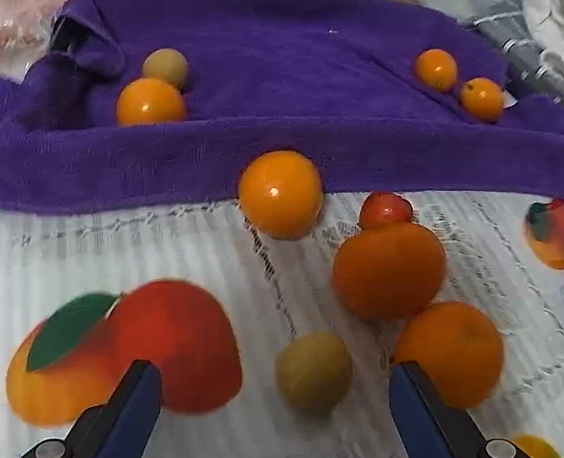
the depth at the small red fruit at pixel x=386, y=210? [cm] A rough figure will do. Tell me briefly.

Roughly 17 cm.

